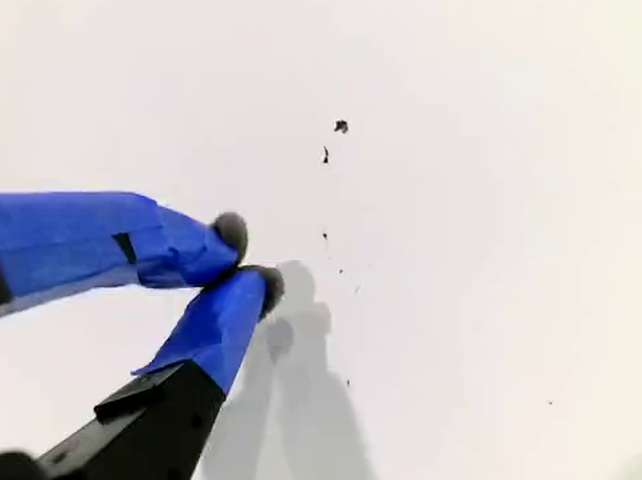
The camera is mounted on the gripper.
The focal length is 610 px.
depth reading for the point at 549,443 ... 13.3 cm
the point at 445,362 depth from viewpoint ... 14.4 cm
the point at 203,26 distance from viewpoint ... 19.7 cm
the point at 109,34 z distance from camera ... 21.6 cm
the point at 22,424 depth estimate ... 21.4 cm
direct distance the point at 375,258–the point at 445,362 ... 3.1 cm
the point at 375,258 depth from viewpoint ... 15.7 cm
true distance the point at 22,424 to the point at 549,443 ... 17.5 cm
